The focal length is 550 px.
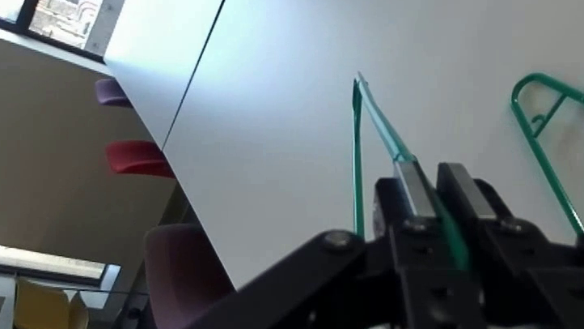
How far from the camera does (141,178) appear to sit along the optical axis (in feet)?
12.142

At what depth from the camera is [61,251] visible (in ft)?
12.022

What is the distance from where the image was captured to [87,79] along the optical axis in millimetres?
3366

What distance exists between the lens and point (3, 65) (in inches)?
125.14

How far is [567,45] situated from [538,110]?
0.072m

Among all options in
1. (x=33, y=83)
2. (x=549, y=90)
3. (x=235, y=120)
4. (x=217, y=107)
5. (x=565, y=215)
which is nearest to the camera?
(x=565, y=215)

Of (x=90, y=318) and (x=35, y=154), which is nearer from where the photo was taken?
(x=35, y=154)

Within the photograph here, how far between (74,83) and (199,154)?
2.327m

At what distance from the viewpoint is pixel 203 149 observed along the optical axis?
132.3cm

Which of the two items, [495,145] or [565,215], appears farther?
[495,145]

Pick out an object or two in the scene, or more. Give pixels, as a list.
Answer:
- thin green plastic hanger (387, 126)

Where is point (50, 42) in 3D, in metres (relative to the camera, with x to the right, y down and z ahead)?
(-1.518, -0.773, 3.546)

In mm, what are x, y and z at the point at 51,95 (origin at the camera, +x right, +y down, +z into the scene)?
(-1410, -412, 3323)

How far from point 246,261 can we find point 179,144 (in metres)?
0.592

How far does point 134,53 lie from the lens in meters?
2.328

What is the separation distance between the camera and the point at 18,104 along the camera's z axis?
3277 mm

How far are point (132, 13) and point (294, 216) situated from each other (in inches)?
80.73

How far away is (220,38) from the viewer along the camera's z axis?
57.42 inches
